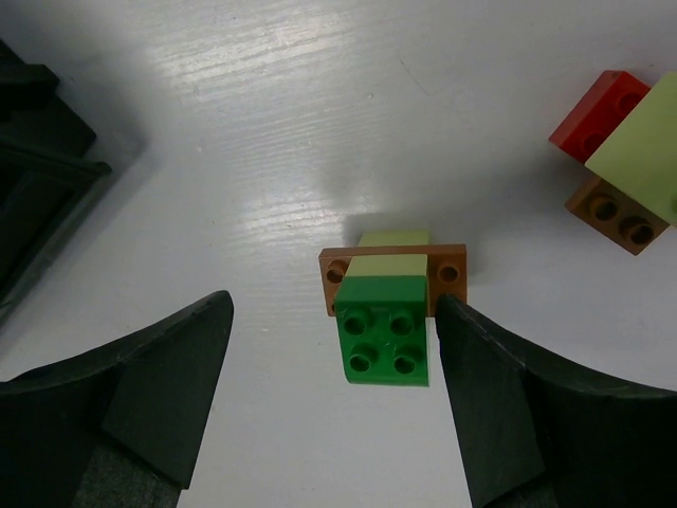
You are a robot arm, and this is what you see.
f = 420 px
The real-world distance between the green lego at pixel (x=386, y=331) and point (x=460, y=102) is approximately 0.099 metres.
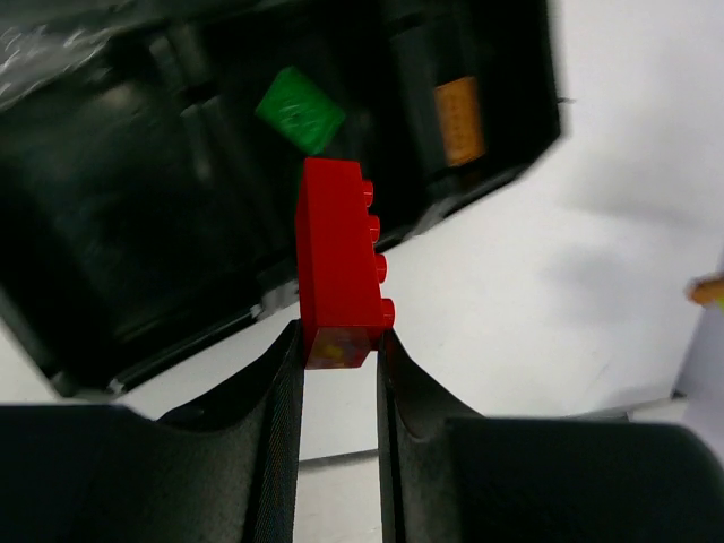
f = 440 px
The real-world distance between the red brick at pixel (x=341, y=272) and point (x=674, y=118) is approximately 0.544 metres.
